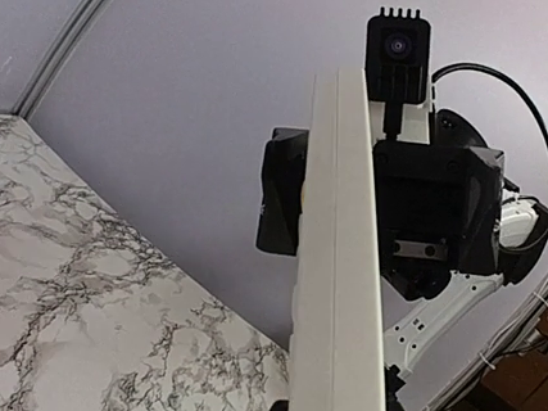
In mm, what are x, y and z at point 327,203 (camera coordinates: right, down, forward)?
(15, -1, 117)

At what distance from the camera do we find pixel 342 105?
5.65 inches

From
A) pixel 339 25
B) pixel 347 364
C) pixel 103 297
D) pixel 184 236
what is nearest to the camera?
pixel 347 364

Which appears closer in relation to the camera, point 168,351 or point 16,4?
point 168,351

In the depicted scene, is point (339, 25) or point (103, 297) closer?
point (103, 297)

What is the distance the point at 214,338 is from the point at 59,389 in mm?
293

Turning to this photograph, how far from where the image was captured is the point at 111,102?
2.517ft

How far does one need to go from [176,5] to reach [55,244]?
0.473 metres

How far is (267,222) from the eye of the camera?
8.61 inches

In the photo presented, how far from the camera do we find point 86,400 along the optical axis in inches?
14.15

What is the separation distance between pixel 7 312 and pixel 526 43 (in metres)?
0.871

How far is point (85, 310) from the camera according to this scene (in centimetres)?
47.1

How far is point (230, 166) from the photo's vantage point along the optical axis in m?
0.748

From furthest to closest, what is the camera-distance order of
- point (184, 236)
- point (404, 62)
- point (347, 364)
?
point (184, 236) → point (404, 62) → point (347, 364)

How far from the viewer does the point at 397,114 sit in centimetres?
23.4

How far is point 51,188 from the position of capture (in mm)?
632

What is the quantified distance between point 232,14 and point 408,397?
31.11 inches

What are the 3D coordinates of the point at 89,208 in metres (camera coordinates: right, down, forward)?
(-0.306, 0.007, 0.675)

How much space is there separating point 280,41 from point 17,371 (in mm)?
626

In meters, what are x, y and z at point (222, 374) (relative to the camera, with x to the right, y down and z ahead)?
(-0.073, 0.226, 0.553)

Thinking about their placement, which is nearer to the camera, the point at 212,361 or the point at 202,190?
the point at 212,361

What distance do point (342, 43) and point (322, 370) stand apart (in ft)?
2.283

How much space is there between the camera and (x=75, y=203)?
65.3cm
